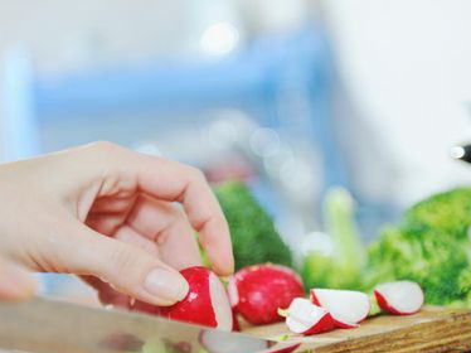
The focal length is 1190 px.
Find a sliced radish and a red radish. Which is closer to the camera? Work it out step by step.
Sliced radish: at (243, 347), depth ≈ 40.4 cm
Red radish: at (198, 301), depth ≈ 44.7 cm
Comparison: 40.4 < 44.7
Closer to the camera: sliced radish
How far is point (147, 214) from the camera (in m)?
0.515
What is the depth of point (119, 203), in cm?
49.6
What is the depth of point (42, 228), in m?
0.412
